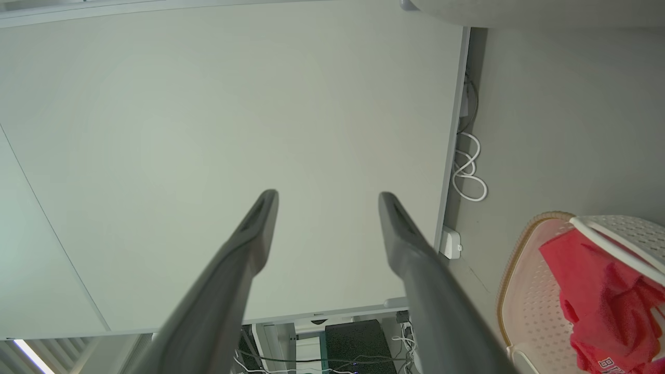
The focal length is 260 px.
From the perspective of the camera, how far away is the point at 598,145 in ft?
1.309

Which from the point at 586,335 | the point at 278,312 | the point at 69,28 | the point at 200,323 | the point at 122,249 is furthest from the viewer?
the point at 278,312

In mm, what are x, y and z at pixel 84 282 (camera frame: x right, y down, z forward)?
(-779, 310, 773)

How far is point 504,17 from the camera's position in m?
0.273

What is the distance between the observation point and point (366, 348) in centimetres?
178.7

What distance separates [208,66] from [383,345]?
2006 mm

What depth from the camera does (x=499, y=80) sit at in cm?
60.4

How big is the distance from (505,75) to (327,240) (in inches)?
25.32

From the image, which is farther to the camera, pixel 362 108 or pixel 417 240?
pixel 362 108

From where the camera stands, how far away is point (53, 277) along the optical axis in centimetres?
75.6

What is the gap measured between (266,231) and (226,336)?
0.035 meters

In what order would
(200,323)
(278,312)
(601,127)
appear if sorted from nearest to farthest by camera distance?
1. (200,323)
2. (601,127)
3. (278,312)

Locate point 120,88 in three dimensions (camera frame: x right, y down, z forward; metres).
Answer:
(-0.481, -0.221, 0.567)

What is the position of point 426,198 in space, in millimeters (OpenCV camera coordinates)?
(295, 41, 781)

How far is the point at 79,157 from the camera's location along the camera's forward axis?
0.616m

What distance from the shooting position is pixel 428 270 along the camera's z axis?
0.071 meters

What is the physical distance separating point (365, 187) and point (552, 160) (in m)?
0.426

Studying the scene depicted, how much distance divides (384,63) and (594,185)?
47.7 centimetres

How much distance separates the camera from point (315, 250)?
81.7cm

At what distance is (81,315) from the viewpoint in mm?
830

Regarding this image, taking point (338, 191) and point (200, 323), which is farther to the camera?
point (338, 191)

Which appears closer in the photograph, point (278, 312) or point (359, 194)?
point (359, 194)

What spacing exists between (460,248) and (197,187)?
0.835 m
